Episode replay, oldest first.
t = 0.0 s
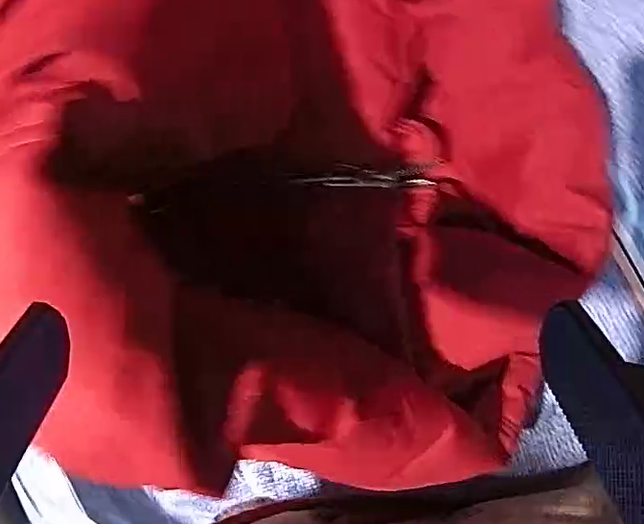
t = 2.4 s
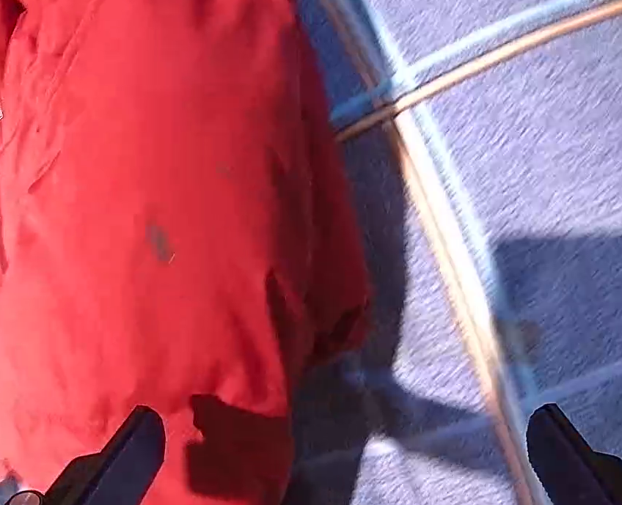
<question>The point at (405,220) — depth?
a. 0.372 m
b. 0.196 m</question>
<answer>b.</answer>
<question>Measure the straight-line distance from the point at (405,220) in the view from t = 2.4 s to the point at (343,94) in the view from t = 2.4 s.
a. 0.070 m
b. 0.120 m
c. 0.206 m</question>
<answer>a.</answer>
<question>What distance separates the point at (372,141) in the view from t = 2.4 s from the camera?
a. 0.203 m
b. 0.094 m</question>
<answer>a.</answer>
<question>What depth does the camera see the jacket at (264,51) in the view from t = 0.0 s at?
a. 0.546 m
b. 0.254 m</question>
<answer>b.</answer>
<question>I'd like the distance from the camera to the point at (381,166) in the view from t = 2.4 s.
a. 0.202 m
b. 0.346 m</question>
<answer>a.</answer>
